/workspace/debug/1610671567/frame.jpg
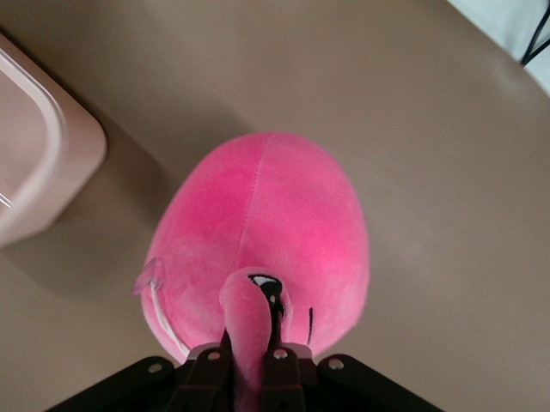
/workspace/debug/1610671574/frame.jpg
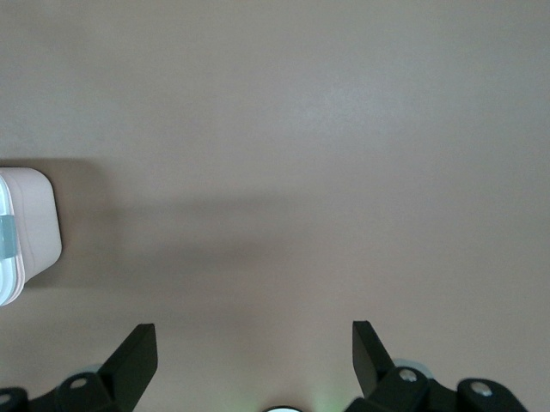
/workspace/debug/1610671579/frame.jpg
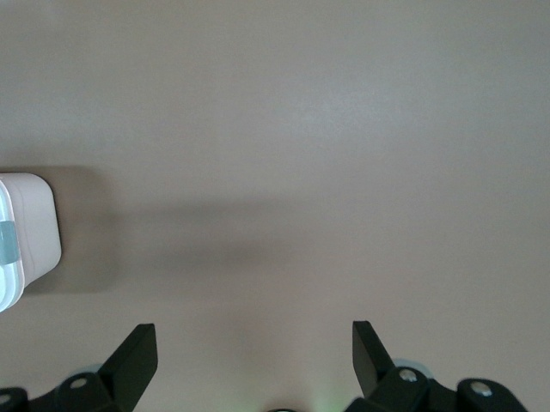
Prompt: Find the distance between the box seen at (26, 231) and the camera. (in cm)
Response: 54.4

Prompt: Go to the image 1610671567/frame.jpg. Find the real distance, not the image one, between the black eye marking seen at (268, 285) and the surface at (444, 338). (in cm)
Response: 43.1

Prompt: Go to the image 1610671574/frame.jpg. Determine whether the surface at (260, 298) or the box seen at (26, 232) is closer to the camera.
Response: box seen at (26, 232)

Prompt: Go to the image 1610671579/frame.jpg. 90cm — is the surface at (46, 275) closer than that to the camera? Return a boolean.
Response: true

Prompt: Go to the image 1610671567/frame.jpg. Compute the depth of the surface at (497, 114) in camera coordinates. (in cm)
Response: 44.1

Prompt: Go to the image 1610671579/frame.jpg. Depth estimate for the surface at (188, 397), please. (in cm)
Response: 70.8

